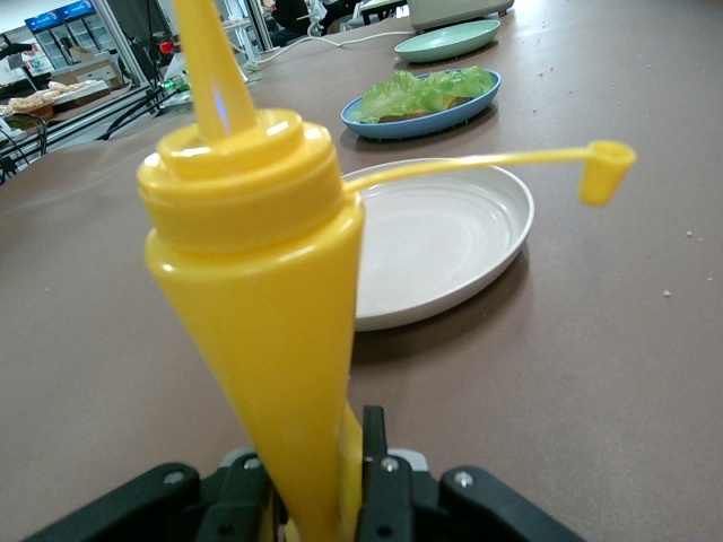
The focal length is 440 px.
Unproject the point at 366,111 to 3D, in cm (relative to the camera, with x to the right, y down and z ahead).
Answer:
(0.3, -19.1, 51.6)

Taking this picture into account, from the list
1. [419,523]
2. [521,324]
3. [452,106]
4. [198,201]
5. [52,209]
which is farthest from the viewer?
[52,209]

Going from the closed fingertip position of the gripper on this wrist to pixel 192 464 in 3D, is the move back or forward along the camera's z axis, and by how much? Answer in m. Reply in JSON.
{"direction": "forward", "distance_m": 0.041}

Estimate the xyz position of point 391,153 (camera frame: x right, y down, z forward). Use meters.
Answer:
(0.029, -0.129, 0.472)

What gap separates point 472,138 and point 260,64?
1.104 m

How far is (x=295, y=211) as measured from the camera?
0.076m

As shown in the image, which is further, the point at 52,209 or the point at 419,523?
the point at 52,209

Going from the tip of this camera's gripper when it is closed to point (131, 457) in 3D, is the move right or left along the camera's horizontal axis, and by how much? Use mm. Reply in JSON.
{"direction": "left", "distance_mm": 106}

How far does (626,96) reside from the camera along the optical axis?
43.9 cm

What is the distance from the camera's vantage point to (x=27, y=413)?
0.869 ft

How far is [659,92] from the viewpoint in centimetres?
42.9

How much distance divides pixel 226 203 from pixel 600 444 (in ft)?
0.548

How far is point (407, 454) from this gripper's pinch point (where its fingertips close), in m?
0.033

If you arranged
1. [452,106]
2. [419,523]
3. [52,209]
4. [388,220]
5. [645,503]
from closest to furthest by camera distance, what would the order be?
[419,523], [645,503], [388,220], [452,106], [52,209]

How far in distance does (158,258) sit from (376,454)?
0.081 m

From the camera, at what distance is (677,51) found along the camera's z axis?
0.513m

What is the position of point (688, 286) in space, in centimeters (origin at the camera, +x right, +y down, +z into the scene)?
(16.4, 0.7, 21.9)

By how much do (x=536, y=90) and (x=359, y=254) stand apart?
52.5cm

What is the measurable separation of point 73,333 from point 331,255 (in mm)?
332

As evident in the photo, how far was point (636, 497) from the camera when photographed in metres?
0.149

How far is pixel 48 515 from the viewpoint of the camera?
0.662 feet

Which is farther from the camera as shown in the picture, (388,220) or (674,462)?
(388,220)

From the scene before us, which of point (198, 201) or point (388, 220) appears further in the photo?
point (388, 220)

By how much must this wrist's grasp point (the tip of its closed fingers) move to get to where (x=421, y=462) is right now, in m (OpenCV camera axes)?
(0.033, 0.012, 0.002)

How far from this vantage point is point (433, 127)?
46.7 centimetres

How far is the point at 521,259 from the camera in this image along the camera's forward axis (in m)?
0.269

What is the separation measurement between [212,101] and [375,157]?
410 mm
